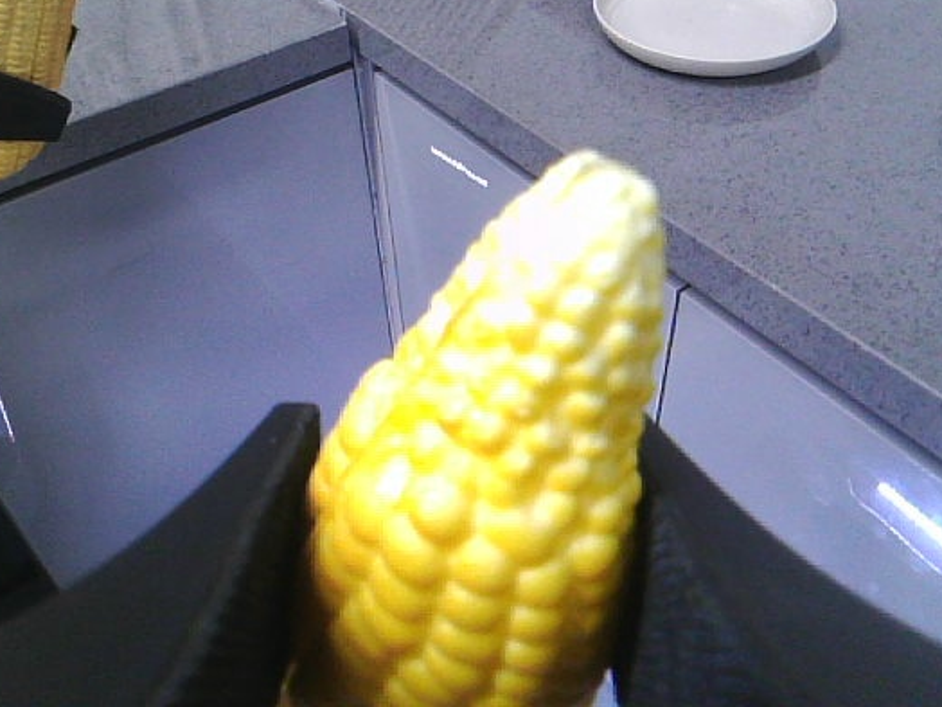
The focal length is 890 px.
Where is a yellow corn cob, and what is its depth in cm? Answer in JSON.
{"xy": [475, 486], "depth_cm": 8.2}
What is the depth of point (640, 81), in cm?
73.6
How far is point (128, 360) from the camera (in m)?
0.919
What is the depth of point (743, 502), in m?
0.663
